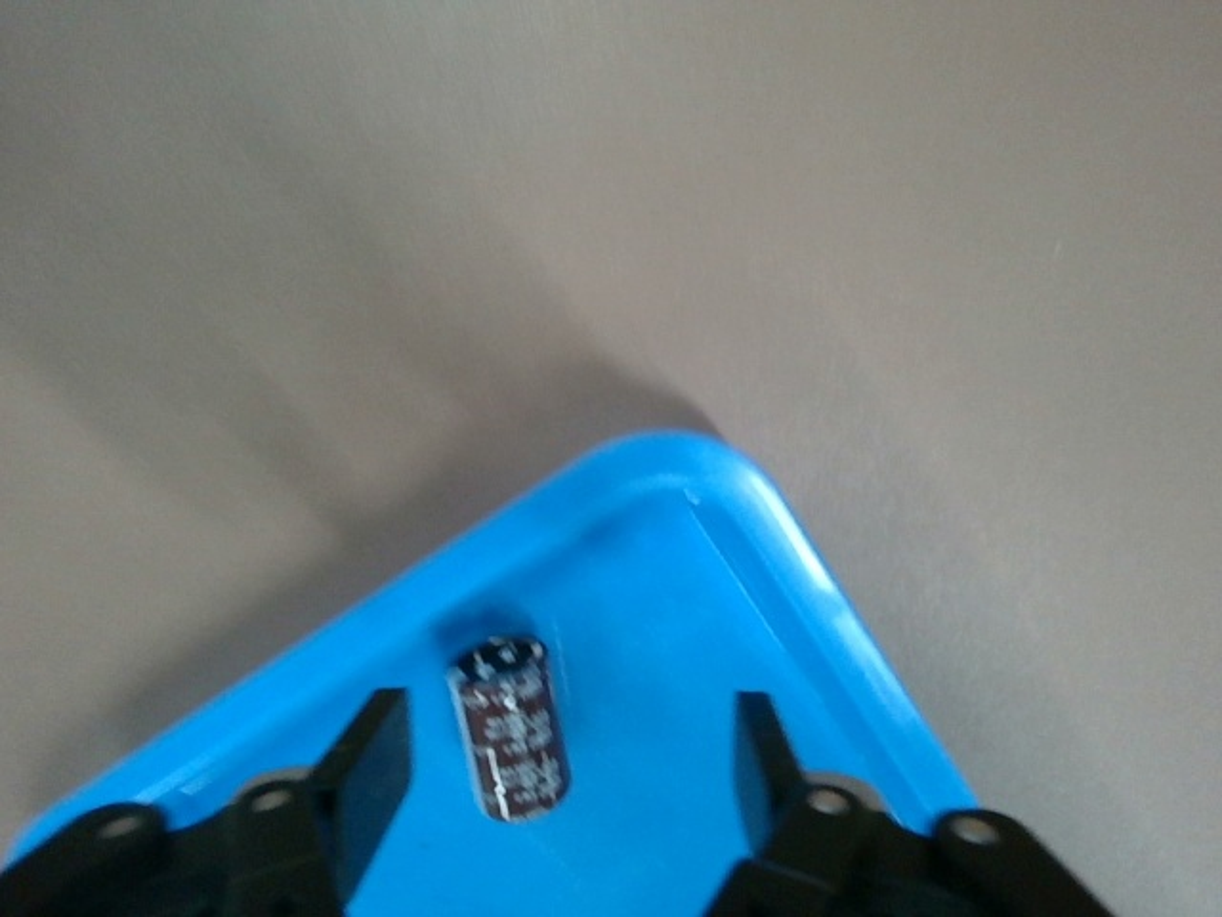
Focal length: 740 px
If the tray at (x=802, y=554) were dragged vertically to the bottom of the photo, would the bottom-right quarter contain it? yes
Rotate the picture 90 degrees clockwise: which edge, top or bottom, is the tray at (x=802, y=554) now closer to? bottom
